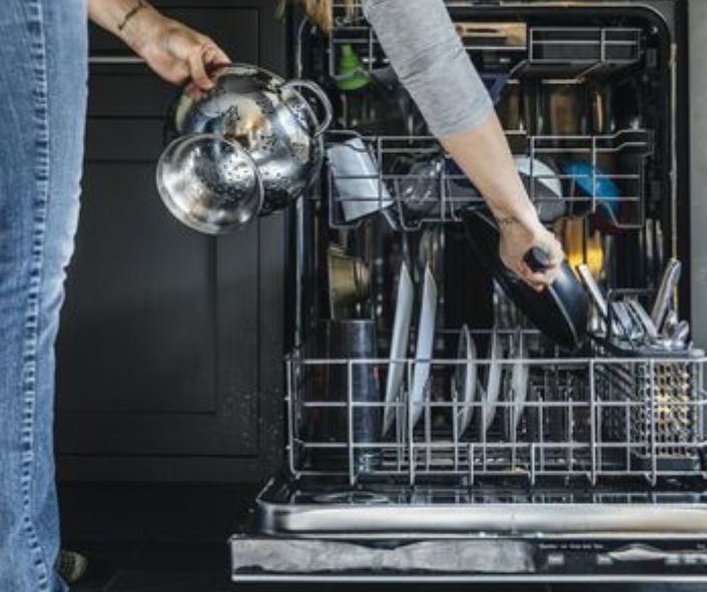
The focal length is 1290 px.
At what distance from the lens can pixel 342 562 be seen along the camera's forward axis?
130 cm

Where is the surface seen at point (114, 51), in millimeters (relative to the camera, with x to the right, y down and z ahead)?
(-365, -375, 1972)

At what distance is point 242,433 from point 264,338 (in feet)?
0.51

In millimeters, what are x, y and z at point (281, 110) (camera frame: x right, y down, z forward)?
(-86, -220, 1533)

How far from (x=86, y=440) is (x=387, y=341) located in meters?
0.52

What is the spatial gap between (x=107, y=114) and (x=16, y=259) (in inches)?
32.0

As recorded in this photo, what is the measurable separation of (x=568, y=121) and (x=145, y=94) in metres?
0.70

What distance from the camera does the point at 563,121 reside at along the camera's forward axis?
2.16m

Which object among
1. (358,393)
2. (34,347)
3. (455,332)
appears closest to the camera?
(34,347)

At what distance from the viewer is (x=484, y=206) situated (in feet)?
5.30

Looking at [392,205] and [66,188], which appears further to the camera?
[392,205]

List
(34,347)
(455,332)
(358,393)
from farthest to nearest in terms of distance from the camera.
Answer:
(455,332) → (358,393) → (34,347)

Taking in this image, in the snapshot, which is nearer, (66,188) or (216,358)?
(66,188)

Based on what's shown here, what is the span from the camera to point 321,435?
1642 millimetres

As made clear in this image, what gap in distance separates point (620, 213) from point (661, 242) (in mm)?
85

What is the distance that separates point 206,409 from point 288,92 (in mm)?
642

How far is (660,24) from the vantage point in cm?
179

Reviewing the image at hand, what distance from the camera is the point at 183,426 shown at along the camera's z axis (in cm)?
202

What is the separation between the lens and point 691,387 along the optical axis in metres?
1.45

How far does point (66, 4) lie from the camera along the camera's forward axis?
1200 millimetres

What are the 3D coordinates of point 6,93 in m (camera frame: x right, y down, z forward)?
(-0.32, -0.19, 1.17)

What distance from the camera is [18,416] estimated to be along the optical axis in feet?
4.00

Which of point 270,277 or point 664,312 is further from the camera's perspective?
point 270,277
